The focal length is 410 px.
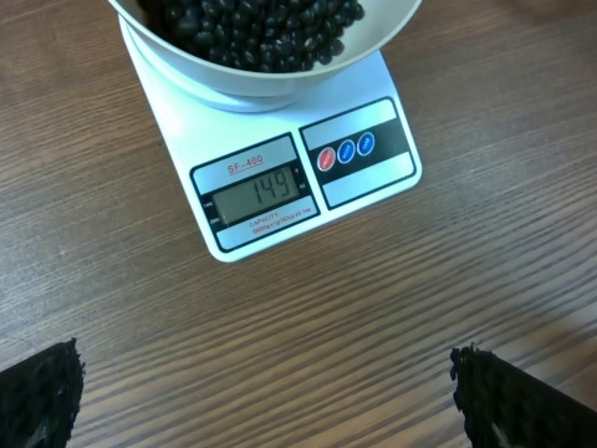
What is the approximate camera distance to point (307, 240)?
0.896 feet

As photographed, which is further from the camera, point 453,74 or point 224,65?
point 453,74

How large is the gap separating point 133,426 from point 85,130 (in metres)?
0.188

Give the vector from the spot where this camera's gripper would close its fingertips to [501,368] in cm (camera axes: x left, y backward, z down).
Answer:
(-4.9, 0.8, -0.3)

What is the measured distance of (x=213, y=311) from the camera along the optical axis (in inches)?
10.13

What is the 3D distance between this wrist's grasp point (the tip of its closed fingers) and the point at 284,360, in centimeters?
17.8

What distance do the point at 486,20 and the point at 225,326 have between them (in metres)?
0.298

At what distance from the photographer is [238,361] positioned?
0.848 feet

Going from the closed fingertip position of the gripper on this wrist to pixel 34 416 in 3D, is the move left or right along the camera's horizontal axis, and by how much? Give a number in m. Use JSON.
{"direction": "left", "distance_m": 0.045}

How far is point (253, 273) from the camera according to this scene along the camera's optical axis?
0.264m

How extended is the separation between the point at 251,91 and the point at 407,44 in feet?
0.531

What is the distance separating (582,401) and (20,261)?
1.317 ft

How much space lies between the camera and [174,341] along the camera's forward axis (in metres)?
0.251

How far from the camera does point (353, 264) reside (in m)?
0.278

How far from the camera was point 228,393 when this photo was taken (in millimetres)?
256

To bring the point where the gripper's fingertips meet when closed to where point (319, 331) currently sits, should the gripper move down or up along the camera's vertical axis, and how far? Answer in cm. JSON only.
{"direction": "down", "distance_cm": 3.8}

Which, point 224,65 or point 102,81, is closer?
point 224,65

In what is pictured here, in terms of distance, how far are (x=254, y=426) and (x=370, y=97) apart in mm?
225

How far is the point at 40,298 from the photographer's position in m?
0.237

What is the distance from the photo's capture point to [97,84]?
25.2 centimetres

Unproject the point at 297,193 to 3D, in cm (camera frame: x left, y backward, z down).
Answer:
(0.1, -25.6, -1.9)

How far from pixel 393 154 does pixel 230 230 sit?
118 mm

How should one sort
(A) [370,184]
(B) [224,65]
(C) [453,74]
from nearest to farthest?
(B) [224,65]
(A) [370,184]
(C) [453,74]

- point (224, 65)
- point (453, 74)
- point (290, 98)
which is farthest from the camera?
point (453, 74)

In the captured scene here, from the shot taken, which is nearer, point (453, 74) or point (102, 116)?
point (102, 116)

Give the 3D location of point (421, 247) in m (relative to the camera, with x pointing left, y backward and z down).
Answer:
(-0.086, -0.289, 0.016)

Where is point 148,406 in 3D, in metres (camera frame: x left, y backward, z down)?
(0.093, -0.245, 0.114)
